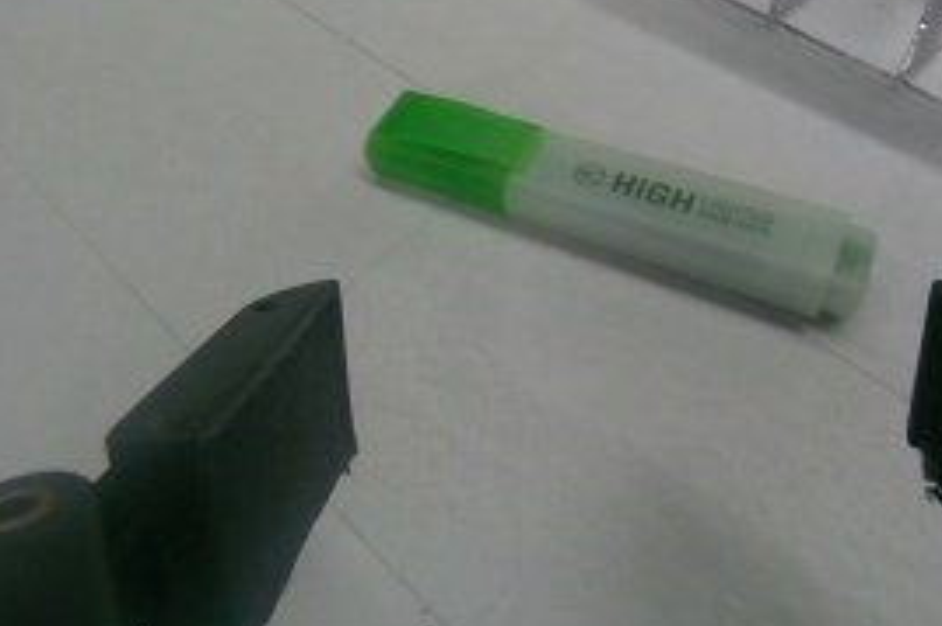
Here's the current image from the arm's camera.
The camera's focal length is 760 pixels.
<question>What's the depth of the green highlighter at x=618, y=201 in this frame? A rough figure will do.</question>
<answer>approx. 17 cm</answer>
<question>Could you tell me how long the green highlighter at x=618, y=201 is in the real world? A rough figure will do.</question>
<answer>approx. 12 cm</answer>
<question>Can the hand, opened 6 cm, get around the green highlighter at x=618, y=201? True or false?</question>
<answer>true</answer>
